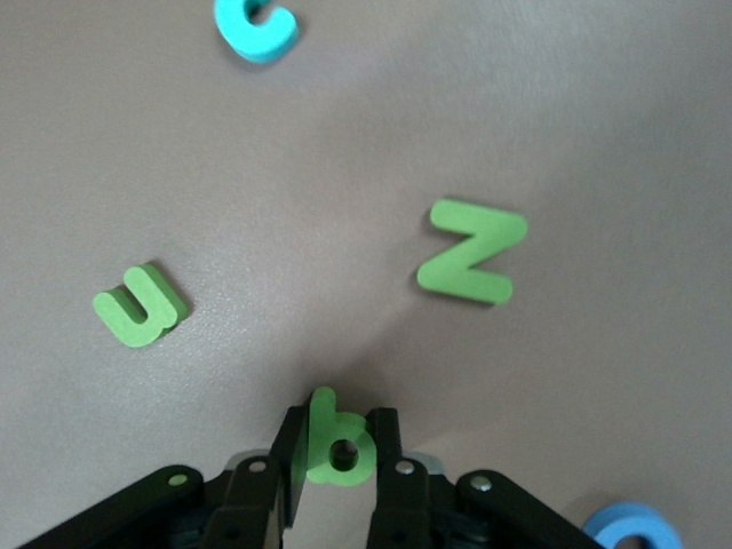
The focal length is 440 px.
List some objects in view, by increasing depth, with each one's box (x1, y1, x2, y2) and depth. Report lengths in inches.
1. blue foam letter: [214, 0, 299, 63], 5.4 in
2. blue foam letter: [583, 502, 683, 549], 6.2 in

